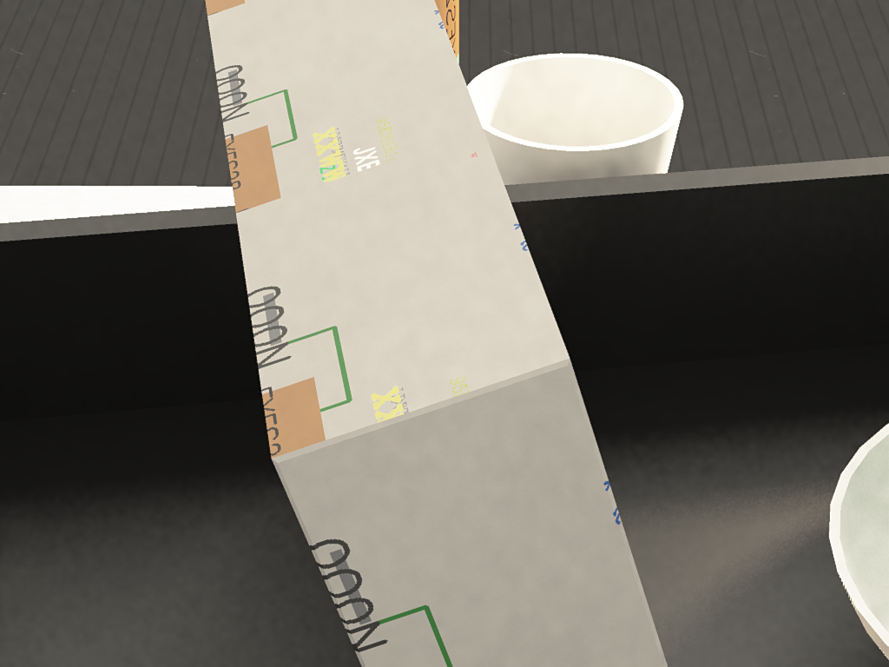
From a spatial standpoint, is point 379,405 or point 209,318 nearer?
point 379,405

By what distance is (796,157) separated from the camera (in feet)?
8.74

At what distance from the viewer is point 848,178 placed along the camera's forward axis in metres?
0.73

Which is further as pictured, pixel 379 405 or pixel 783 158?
pixel 783 158

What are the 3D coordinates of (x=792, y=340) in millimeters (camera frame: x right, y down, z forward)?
(128, 2, 760)

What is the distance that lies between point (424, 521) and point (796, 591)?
0.29 metres

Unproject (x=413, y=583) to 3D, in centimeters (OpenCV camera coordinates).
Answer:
(-0.6, 4.7, 38.9)

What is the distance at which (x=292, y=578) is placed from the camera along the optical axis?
0.65 meters

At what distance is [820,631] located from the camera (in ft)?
2.07

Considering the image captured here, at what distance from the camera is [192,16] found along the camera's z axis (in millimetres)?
3044

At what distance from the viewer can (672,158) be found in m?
2.66

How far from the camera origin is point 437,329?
0.39 metres

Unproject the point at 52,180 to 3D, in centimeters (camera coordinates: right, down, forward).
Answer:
(-49.5, -19.3, 261.4)

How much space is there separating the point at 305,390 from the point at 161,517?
30.8cm

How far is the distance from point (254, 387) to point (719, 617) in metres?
0.19

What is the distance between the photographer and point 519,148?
74.3 cm

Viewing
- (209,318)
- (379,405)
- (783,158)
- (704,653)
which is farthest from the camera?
(783,158)

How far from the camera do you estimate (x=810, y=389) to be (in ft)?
2.44

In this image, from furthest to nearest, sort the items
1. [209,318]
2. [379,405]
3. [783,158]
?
1. [783,158]
2. [209,318]
3. [379,405]

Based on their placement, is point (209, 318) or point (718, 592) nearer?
point (718, 592)

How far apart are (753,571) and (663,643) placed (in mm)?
47

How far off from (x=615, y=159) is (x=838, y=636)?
20.0 cm

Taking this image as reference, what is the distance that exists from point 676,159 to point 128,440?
2.00 m
